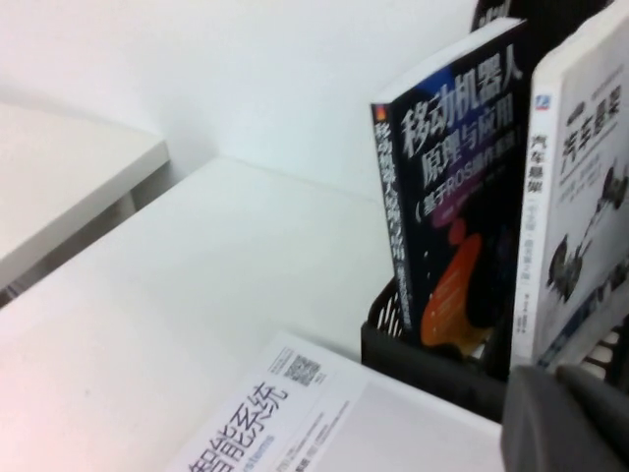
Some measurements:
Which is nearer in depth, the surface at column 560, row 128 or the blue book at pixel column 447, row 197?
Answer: the surface at column 560, row 128
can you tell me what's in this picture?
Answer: a dark book and a white book with chinese titles stand upright in a black basket on a white surface, with another white printed cover lying flat nearby and part of a dark gripper at the bottom right edge.
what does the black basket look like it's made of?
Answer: it looks like it's made of plastic.
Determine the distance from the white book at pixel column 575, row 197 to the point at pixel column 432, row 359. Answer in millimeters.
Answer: 136 mm
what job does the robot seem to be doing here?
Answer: probably handling or sorting books
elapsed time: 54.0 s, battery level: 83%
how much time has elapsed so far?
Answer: 54.0 s
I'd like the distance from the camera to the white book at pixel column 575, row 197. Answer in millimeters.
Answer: 371 mm
